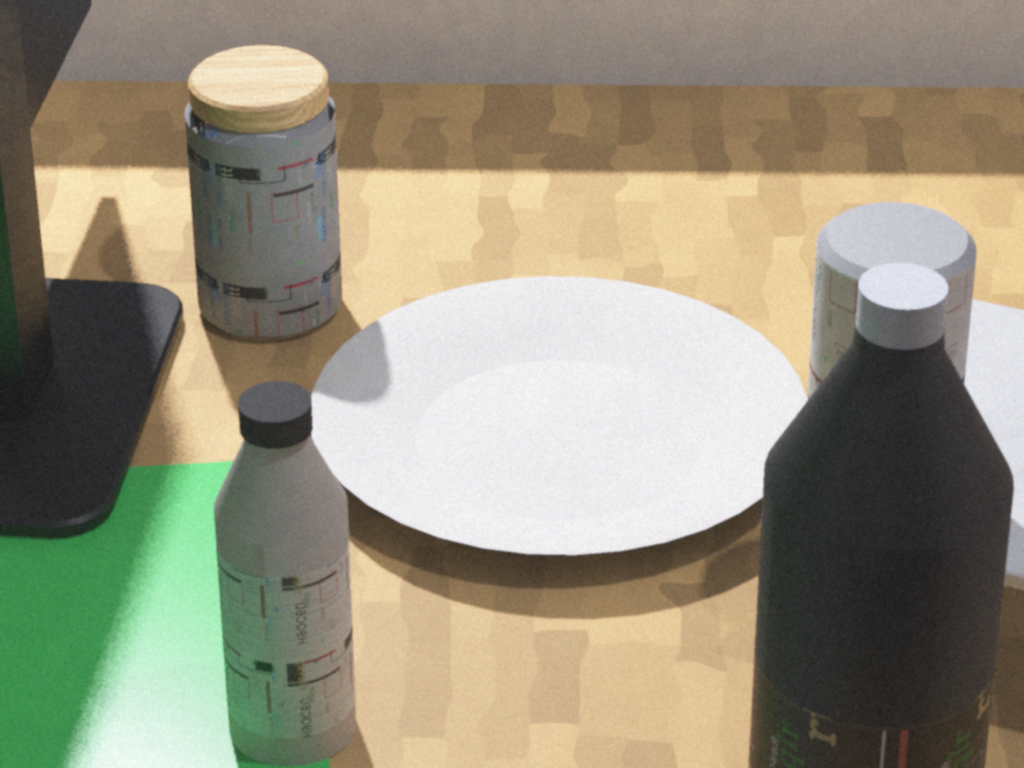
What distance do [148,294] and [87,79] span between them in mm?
270

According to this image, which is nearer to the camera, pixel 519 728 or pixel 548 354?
pixel 519 728

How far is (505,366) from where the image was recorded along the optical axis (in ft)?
5.099

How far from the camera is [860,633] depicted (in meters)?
1.059

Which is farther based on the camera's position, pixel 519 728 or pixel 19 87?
pixel 19 87

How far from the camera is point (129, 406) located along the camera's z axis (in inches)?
59.52

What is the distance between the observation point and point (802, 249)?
1.658 metres

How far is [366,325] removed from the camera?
159.5cm

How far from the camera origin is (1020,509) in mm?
1309

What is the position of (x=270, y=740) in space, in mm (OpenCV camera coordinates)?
(-102, 151, 1292)

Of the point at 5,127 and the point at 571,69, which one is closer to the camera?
the point at 5,127

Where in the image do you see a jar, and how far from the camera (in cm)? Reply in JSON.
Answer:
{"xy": [264, 192], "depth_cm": 152.8}

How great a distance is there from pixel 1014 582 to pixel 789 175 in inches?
19.65

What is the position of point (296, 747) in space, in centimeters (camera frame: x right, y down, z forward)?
(-9.1, 15.4, 129.3)

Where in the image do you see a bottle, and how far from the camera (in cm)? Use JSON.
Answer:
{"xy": [284, 586], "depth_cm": 124.6}

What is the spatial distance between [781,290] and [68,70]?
0.475 metres

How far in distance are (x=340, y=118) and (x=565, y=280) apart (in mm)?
256

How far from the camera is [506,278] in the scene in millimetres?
1634

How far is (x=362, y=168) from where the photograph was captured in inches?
68.32
